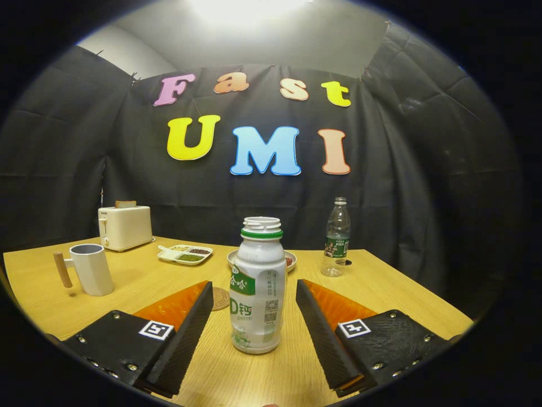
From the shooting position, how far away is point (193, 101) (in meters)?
0.98

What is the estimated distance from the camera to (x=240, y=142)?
0.95 meters

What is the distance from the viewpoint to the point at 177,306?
0.09m

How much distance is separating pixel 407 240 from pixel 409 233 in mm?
41

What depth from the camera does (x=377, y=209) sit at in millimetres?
866

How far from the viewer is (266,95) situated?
95.7 cm

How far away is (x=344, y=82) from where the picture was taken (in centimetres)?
96.4

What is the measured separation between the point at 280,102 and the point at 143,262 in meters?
1.13

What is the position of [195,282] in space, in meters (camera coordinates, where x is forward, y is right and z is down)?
(0.353, -0.167, 0.203)

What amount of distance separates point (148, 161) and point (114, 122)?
0.66m

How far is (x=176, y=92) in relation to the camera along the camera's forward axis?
0.98 meters

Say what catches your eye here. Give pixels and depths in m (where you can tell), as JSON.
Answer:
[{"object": "white bottle", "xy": [258, 285], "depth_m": 0.158}, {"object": "cup", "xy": [92, 269]}]

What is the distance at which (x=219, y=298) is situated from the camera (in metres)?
0.30

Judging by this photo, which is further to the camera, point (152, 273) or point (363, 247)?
point (363, 247)

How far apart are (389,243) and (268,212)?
674 mm

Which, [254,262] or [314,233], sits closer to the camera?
[254,262]

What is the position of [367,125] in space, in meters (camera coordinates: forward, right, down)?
(0.911, 0.591, -0.541)

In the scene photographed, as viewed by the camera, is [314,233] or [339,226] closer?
[339,226]
